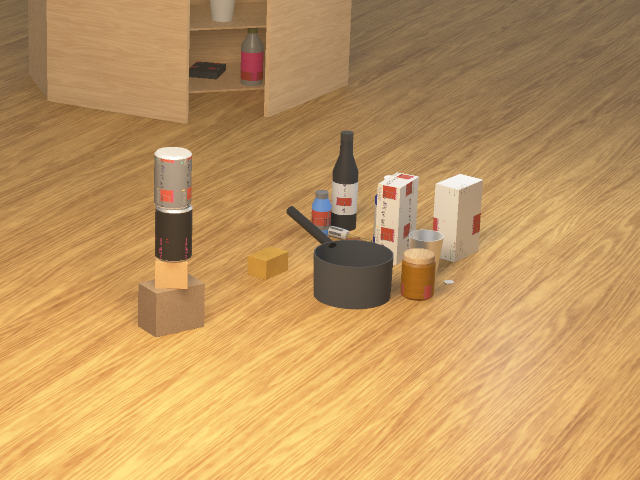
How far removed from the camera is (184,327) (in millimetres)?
4079

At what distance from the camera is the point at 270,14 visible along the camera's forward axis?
214.67 inches

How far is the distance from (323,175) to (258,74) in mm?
836

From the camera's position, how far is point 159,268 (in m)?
4.021

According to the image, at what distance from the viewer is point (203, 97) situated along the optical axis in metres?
5.728

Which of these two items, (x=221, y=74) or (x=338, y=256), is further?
(x=221, y=74)

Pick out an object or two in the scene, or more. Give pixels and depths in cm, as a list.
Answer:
- box (171,275): 402.7 cm

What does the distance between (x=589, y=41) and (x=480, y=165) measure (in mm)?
1459

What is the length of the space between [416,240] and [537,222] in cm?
53.6

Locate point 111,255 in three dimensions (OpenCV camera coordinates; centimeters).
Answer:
(-46.3, 3.4, 448.2)

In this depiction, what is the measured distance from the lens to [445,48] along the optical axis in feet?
20.892

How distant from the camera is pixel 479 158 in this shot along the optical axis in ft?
17.299

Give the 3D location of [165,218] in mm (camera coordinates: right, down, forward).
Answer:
(-305, -42, 3984)

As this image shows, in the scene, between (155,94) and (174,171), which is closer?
(174,171)

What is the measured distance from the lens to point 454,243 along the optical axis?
14.788 ft

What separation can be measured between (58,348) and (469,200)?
1.049 meters

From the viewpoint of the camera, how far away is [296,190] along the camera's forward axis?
4.965 m
